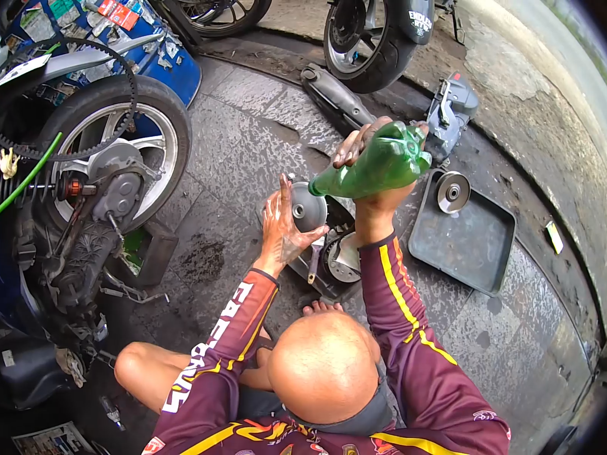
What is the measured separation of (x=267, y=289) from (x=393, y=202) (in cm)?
26.2

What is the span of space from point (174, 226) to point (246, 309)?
0.528 m

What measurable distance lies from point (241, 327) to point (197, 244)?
0.440 metres

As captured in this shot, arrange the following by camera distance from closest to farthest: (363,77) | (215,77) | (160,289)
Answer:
(363,77), (160,289), (215,77)

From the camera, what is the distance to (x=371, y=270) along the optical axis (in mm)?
288

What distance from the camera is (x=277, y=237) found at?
16.17 inches

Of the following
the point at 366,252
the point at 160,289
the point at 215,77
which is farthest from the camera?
the point at 215,77

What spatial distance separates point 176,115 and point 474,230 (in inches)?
34.71

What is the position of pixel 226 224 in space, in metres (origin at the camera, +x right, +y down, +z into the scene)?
(-0.240, -0.009, 0.700)

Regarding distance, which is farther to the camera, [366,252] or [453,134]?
[453,134]

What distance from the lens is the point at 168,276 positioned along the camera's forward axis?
70.4cm

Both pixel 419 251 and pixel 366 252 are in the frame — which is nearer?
pixel 366 252

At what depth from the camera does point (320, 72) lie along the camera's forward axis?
63.1cm

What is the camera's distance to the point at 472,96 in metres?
0.578

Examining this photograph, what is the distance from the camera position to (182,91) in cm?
72.0

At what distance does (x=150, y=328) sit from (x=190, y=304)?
0.819ft

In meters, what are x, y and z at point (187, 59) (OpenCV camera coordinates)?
(-0.476, -0.706, 0.699)

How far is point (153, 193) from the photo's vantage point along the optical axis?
59.3 centimetres

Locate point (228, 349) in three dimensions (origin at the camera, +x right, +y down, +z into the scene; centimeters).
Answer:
(-12.1, 20.0, 33.1)

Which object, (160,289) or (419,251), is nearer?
(419,251)

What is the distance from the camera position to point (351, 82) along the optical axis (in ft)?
1.953

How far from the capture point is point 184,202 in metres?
0.737

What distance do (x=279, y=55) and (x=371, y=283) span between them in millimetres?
982
